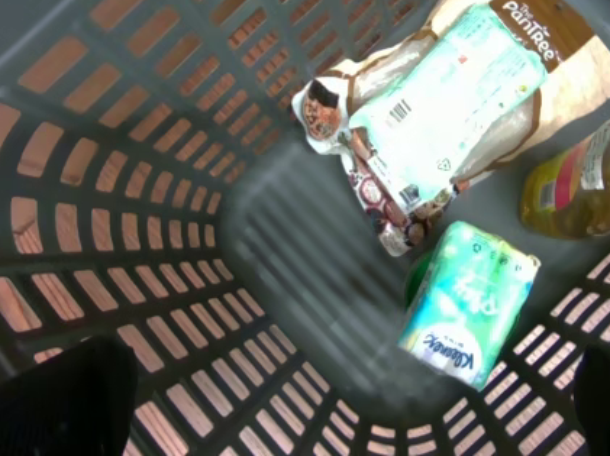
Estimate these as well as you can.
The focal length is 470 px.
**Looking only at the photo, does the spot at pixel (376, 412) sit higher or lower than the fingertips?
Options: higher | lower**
lower

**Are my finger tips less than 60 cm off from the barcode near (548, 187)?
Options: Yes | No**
Yes

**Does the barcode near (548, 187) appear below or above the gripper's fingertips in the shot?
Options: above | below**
above

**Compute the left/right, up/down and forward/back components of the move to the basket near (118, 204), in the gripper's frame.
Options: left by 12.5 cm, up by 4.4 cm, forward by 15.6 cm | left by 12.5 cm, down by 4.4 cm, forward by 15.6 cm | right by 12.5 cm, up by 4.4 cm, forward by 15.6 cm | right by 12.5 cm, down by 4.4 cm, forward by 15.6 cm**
left by 12.5 cm, down by 4.4 cm, forward by 15.6 cm

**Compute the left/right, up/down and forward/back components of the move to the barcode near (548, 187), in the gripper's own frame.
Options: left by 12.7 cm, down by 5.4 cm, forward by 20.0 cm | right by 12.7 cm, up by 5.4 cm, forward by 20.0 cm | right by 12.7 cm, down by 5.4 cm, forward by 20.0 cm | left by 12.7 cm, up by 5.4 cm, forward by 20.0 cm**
right by 12.7 cm, down by 5.4 cm, forward by 20.0 cm

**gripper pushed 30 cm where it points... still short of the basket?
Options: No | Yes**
No

